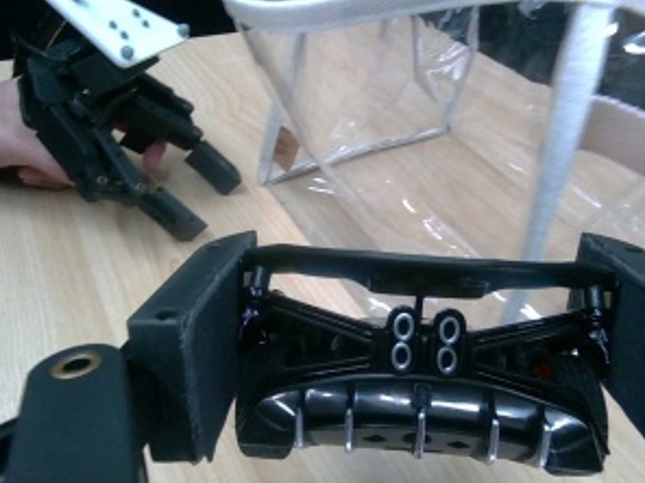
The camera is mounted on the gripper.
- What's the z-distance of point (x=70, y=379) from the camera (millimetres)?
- Estimated at 64 mm.
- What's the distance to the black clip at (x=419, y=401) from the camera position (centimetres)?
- Maybe 7.8 cm.
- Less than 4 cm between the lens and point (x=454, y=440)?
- No
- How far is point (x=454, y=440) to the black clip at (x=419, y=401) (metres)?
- ~0.009 m
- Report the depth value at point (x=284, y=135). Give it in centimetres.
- Close to 34.6 cm.
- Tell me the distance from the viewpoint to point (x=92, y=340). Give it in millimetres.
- Roughly 272 mm from the viewpoint.
